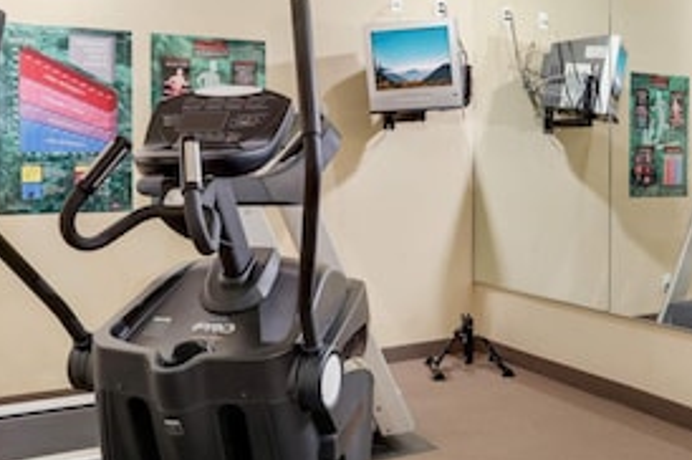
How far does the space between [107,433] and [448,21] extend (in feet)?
10.3

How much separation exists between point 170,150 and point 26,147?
7.79 ft

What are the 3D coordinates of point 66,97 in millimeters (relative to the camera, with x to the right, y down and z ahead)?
(-1389, -690, 4260)

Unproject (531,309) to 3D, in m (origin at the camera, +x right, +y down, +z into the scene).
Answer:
(1.17, 0.49, 4.88)

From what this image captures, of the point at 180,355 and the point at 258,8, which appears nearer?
the point at 180,355

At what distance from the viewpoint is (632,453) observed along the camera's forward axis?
347 cm

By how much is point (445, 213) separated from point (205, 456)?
10.9 ft

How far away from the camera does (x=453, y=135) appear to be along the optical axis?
519 centimetres

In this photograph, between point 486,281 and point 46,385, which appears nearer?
point 46,385

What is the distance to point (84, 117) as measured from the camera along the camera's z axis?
430 cm

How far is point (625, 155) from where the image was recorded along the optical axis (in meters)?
4.52

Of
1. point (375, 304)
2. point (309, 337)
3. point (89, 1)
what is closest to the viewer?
point (309, 337)

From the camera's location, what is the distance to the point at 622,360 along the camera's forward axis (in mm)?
4138

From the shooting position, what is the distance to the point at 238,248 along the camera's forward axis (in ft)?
7.04

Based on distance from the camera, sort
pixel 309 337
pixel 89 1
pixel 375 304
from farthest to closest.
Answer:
pixel 375 304
pixel 89 1
pixel 309 337

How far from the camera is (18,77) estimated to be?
4167mm

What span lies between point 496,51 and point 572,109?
0.75 m

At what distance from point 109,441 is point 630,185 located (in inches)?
130

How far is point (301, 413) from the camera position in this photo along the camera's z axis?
2049mm

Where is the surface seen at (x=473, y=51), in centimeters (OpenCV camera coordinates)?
(87, -121, 522)

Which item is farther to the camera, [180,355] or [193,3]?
[193,3]

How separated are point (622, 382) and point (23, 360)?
3060 mm

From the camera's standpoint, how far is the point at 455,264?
5313mm
